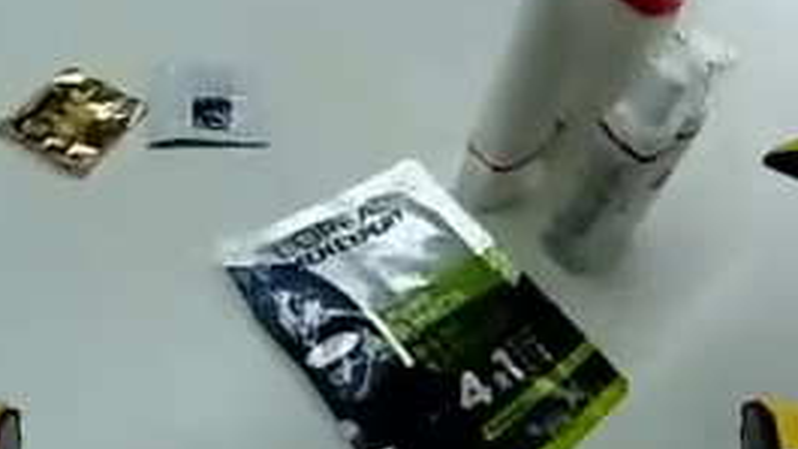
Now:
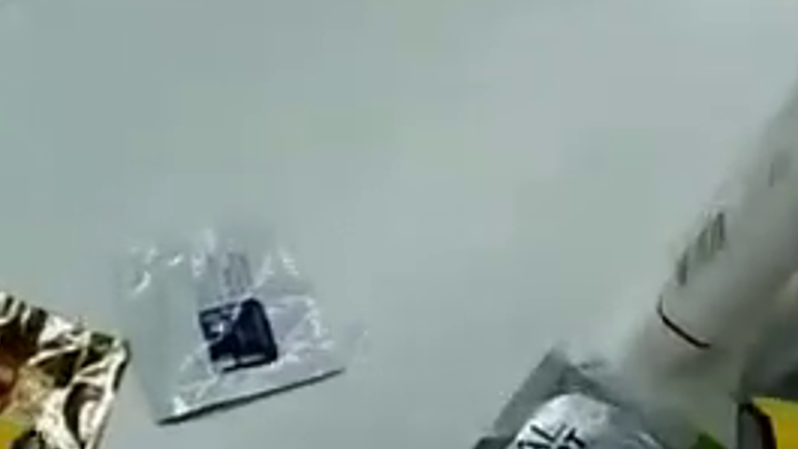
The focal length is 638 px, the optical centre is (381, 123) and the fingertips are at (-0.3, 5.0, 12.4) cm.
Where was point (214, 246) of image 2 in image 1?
[217, 67]
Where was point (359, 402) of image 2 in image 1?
[271, 165]
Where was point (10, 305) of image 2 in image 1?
[81, 77]
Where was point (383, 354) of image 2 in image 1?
[294, 142]
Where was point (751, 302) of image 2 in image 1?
[525, 135]
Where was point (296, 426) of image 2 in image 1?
[228, 162]
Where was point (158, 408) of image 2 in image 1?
[153, 137]
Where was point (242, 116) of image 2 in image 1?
[255, 16]
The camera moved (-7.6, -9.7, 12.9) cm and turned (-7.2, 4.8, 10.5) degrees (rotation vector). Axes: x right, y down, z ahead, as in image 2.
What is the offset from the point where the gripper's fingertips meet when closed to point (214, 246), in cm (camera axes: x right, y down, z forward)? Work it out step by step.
Same point in image 1: (217, 67)
Lens distortion: small
With the camera's turn undone = (217, 67) rotated by (7.2, -4.8, -10.5) degrees = (140, 20)
Parallax in y = 20 - 246 = -226 px
Pixels from centre = 20 - 123 = -103 px
Depth = (focal length * move down - pixels from centre * move ahead) / parallax = (638 * (-9.7) - (-103) * 12.9) / (-226) = (-6188.6 - (-1328.7)) / (-226) = -4859.9 / (-226) = 21.5 cm
Right of the camera ≈ -5.9 cm
Down from the camera ≈ 4.3 cm
From the fingertips = (right, down, depth) - fingertips = (-5.9, 4.3, 21.5) - (-0.3, 5.0, 12.4) = (-5.6, -0.7, 9.1) cm
Between the fingers? no
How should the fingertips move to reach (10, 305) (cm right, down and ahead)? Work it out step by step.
Same point in image 1: (81, 77)
Lens distortion: too large to triangulate
Depth ≈ 18.8 cm
Right of the camera ≈ -12.9 cm
Down from the camera ≈ 6.3 cm
From the fingertips = (right, down, depth) - fingertips = (-12.9, 6.3, 18.8) - (-0.3, 5.0, 12.4) = (-12.6, 1.3, 6.4) cm
Between the fingers? no
